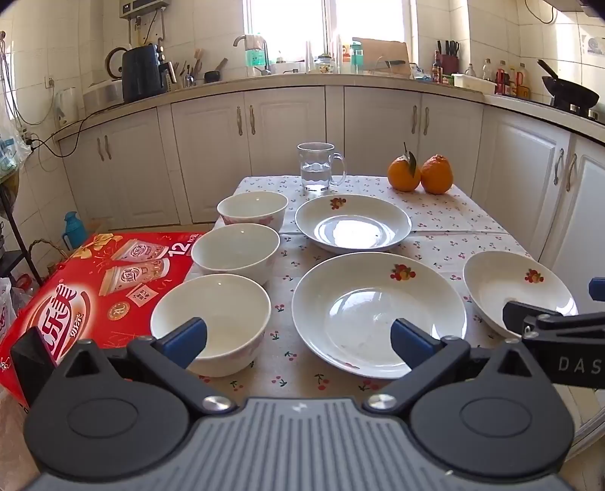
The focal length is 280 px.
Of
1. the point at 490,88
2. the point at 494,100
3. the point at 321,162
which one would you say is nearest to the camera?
the point at 321,162

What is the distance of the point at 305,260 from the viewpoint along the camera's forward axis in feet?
1.28

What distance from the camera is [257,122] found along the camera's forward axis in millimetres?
1198

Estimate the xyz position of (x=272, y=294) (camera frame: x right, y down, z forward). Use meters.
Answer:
(-0.032, 0.048, 0.334)

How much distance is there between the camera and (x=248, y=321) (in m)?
0.27

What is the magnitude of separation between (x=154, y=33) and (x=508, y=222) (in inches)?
91.16

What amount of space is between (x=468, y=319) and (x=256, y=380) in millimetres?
242

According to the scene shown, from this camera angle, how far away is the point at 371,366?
0.781 ft

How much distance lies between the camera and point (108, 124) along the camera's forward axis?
1.14 meters

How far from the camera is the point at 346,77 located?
3.426 feet

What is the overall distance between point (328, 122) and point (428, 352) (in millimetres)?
1280

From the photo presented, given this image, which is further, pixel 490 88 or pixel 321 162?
pixel 490 88

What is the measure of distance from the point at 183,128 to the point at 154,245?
97.2 cm

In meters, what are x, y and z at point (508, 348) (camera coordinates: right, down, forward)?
(0.068, 0.031, 0.070)

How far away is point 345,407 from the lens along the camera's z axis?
0.06 meters

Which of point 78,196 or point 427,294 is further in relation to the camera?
point 78,196

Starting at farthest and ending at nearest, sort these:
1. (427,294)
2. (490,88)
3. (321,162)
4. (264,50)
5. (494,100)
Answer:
(264,50) > (490,88) > (494,100) > (321,162) > (427,294)

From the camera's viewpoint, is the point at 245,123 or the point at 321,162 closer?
the point at 321,162

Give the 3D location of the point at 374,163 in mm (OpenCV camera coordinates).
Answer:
(367, -445, 1301)

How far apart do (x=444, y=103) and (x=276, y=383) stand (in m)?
1.41

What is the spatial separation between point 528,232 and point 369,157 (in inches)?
32.50

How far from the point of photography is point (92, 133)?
1.15m

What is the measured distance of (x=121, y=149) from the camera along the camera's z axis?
122.9 cm
